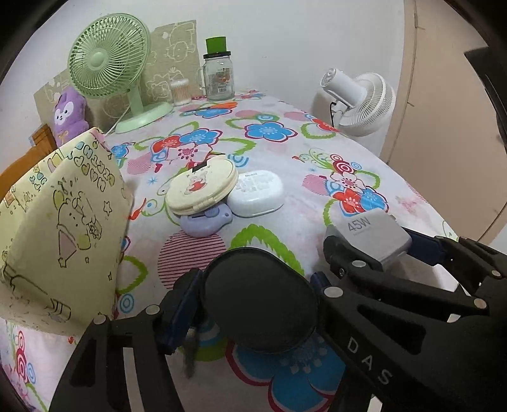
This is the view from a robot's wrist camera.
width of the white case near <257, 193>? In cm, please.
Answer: 4.9 centimeters
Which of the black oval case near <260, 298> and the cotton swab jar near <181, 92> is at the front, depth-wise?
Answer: The black oval case
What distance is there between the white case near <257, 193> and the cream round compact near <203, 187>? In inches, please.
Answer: 1.8 inches
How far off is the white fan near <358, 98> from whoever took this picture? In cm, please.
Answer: 51.4 centimeters
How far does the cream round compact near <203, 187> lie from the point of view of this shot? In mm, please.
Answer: 159 millimeters
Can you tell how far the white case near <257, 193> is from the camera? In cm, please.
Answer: 15.8 centimeters
